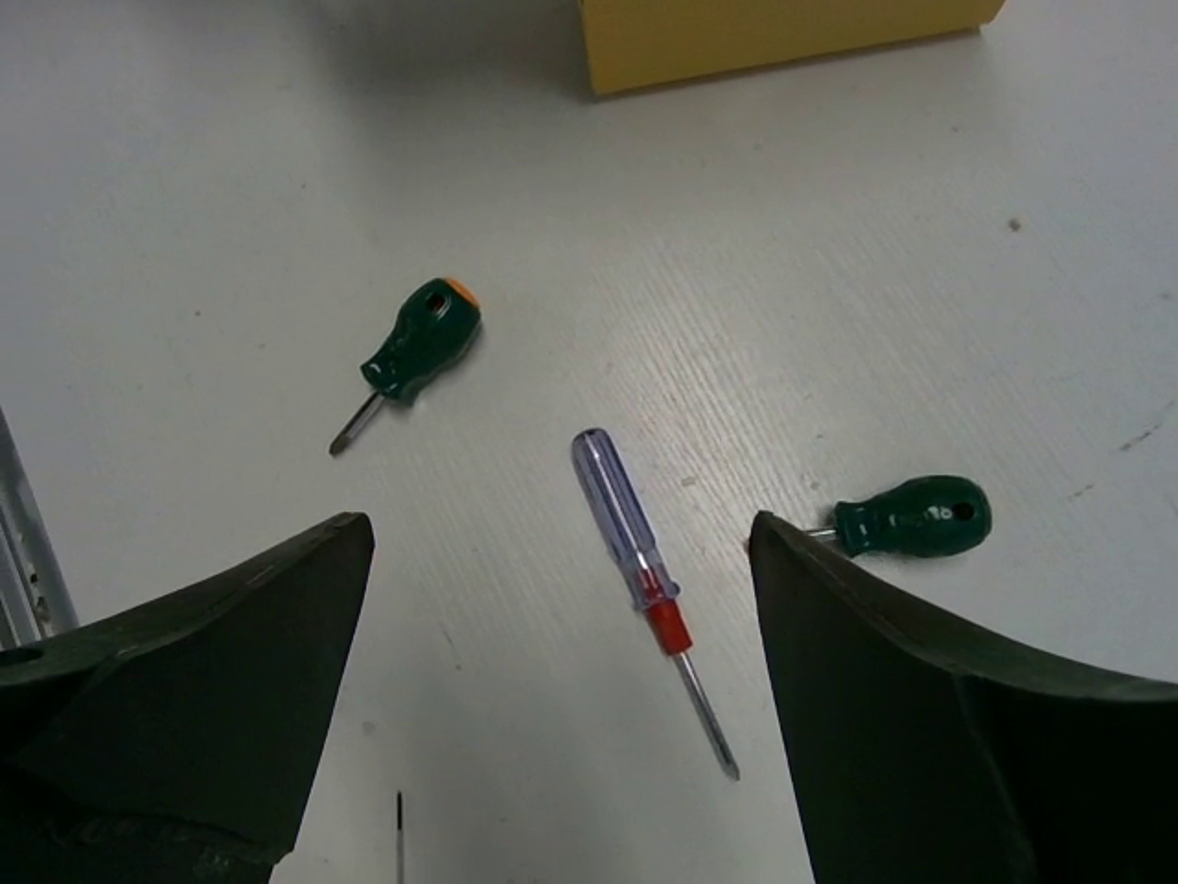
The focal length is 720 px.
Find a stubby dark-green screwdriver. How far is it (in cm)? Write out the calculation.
Pixel: (934, 516)
Opposite edges: (832, 516), (991, 516)
Size in the image = 991 - 832 = 159 px
Physical size ≈ 6.1 cm
Depth = focal length * physical size / size in the image = 720 * 6.1 / 159 = 27.6 cm
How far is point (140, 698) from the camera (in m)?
0.075
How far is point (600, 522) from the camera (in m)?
0.327
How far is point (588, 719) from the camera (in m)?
0.313
